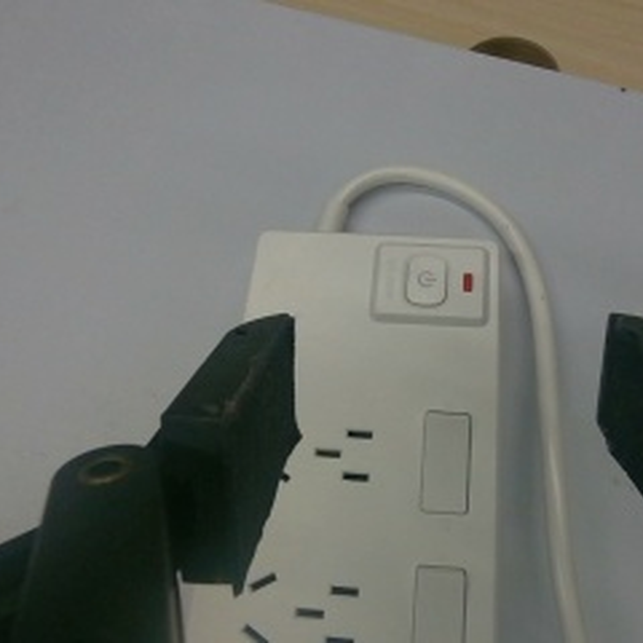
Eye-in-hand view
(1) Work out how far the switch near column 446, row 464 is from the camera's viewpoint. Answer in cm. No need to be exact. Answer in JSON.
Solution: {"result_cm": 17}
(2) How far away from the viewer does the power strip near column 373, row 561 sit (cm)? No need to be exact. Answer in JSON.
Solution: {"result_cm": 16}
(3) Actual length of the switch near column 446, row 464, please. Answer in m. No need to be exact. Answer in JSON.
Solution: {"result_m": 0.03}
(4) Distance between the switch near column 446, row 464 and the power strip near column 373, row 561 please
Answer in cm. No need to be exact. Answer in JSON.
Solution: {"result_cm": 3}
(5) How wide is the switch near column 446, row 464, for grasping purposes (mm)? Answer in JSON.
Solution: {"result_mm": 13}
